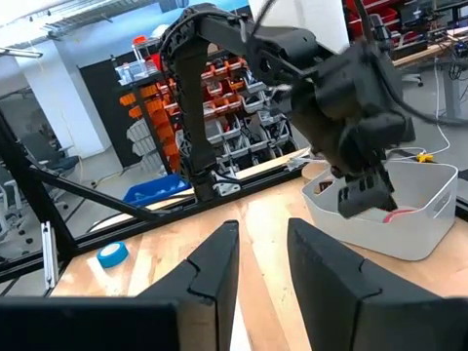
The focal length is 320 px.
<question>Would the gripper have to move left or right to meet the bin at pixel column 407, row 234?</question>
<answer>For the bin at pixel column 407, row 234, it's right.</answer>
<question>How far does the arm still need to advance before the fingertips are even with the bin at pixel column 407, row 234? [cm]</question>
<answer>25.3 cm along the approach axis.</answer>
<question>Along the gripper frame's vertical axis, how far is the bin at pixel column 407, row 234 from where the gripper points? [cm]</question>
<answer>Offset is 15.2 cm down.</answer>
